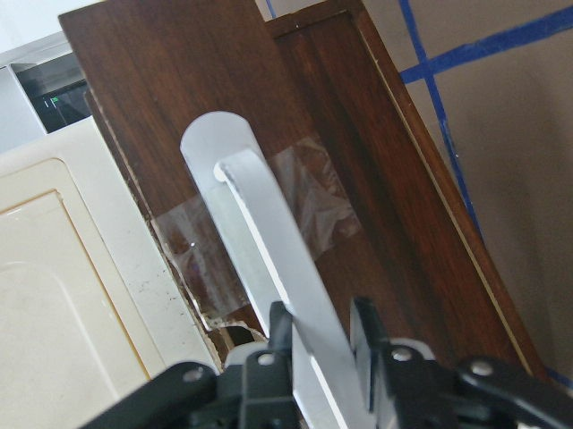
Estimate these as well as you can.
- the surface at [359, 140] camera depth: 29.8 centimetres
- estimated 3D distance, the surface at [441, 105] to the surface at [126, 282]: 23.7 centimetres
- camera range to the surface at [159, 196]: 16.6 centimetres
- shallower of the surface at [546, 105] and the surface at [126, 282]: The surface at [546, 105]
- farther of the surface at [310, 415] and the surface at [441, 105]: The surface at [441, 105]
